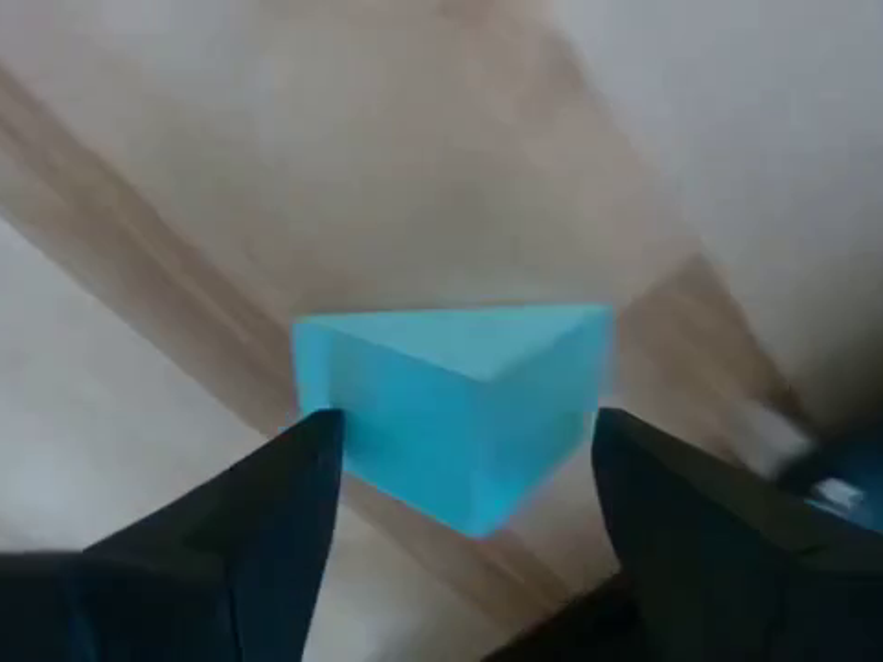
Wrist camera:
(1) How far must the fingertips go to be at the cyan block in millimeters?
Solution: 16 mm
